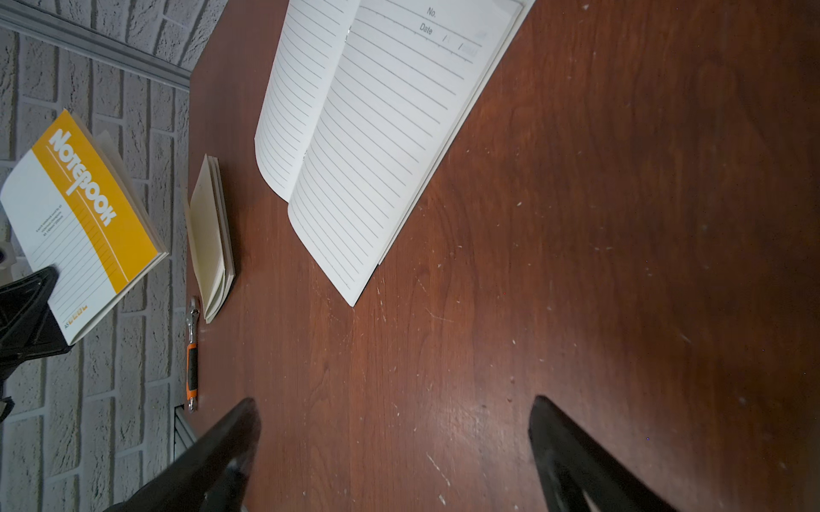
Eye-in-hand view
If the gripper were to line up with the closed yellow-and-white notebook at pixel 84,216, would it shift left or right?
left
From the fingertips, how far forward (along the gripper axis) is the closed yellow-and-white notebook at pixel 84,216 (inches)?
8.5 in
